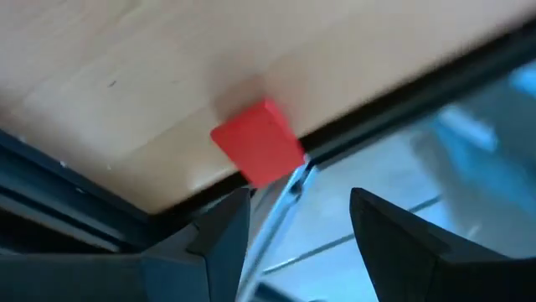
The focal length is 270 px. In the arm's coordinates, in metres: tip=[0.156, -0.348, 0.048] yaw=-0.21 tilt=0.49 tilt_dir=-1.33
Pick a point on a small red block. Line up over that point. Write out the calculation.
Small red block: pixel (257, 143)
Spot straight below the gripper: (274, 141)
Error right in the picture ≈ -0.008 m
Error up in the picture ≈ -0.002 m
Picture right, in the arm's axes = (cos(yaw), sin(yaw)) = (cos(-0.21), sin(-0.21)) = (0.978, -0.208)
Picture up, in the arm's axes = (-sin(yaw), cos(yaw)) = (0.208, 0.978)
Move = error right × picture right + error up × picture up = -0.008 × (0.978, -0.208) + (-0.002) × (0.208, 0.978) = (-0.008, 0.000) m
Target = tip + move = (0.156, -0.348) + (-0.008, 0.000) = (0.148, -0.348) m
Distance to move = √((-0.008)² + 0.000²) = 0.008 m
Lined up to begin with (within 0.02 m)? 0.008 < 0.02, so yes
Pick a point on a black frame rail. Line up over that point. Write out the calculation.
Black frame rail: pixel (400, 99)
Spot straight below the gripper: (274, 141)
Error right in the picture ≈ 0.073 m
Error up in the picture ≈ 0.007 m
Picture right, in the arm's axes = (cos(yaw), sin(yaw)) = (cos(-0.21), sin(-0.21)) = (0.978, -0.208)
Picture up, in the arm's axes = (-sin(yaw), cos(yaw)) = (0.208, 0.978)
Move = error right × picture right + error up × picture up = 0.073 × (0.978, -0.208) + 0.007 × (0.208, 0.978) = (0.073, -0.008) m
Target = tip + move = (0.156, -0.348) + (0.073, -0.008) = (0.229, -0.356) m
Distance to move = √(0.073² + (-0.008)²) = 0.073 m
Lined up to begin with (within 0.02 m)? 0.073 ≥ 0.02, so no
